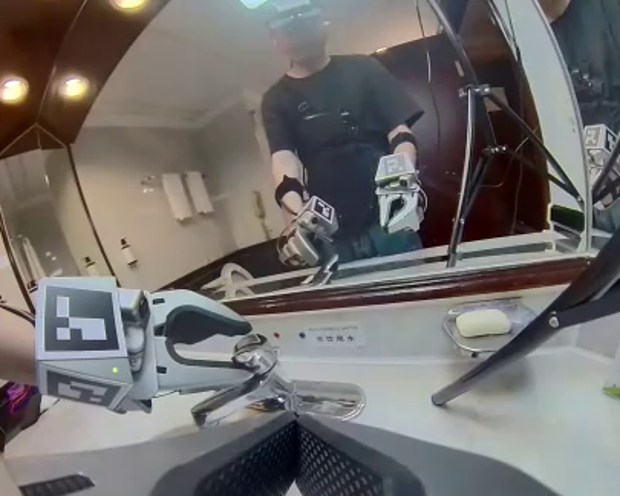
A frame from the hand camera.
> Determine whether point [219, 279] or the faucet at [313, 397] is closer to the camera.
faucet at [313, 397]
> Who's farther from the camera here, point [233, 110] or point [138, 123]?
point [233, 110]
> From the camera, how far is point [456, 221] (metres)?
0.384
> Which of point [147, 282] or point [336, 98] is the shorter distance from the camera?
point [336, 98]
